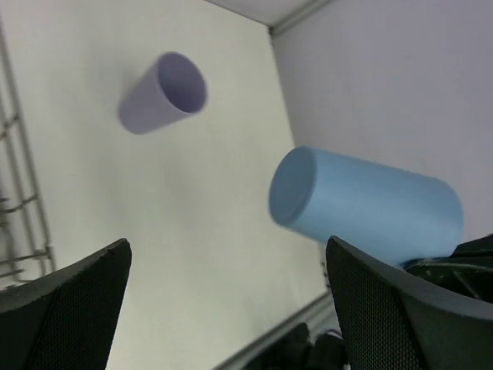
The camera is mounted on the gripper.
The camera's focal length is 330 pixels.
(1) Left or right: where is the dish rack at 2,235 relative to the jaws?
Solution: left
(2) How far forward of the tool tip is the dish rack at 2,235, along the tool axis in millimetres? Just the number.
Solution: 128
